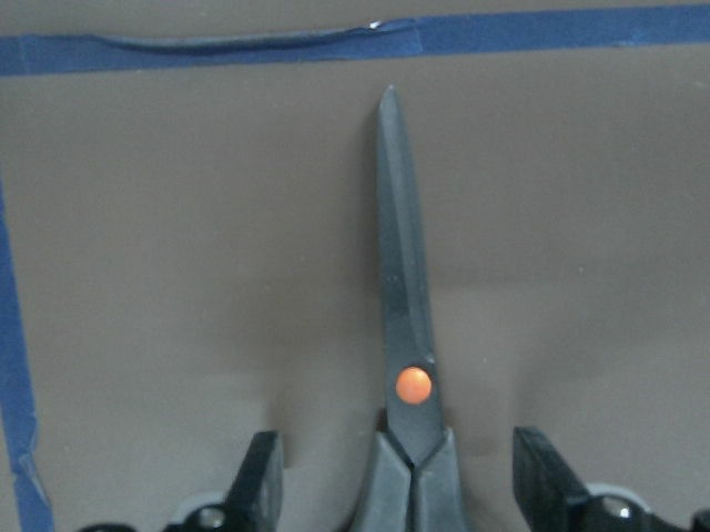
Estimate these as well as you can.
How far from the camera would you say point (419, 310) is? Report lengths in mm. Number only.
145
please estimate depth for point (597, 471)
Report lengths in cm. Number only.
16.0
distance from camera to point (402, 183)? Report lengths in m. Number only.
0.141
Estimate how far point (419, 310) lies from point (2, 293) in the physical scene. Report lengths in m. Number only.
0.116
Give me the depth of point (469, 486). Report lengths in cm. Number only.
15.9
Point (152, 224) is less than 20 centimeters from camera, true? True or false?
True
